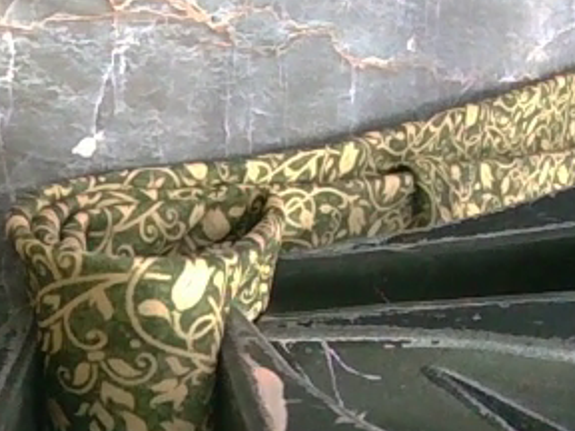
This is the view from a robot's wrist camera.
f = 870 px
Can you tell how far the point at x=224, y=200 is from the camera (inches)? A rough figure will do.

7 inches.

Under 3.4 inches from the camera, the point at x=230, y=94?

No.

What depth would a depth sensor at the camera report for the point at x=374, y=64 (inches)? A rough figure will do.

9 inches.

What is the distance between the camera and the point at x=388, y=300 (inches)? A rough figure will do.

7 inches.

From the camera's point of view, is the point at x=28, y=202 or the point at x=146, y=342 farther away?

The point at x=28, y=202.

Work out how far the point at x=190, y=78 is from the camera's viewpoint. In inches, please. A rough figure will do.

7 inches.

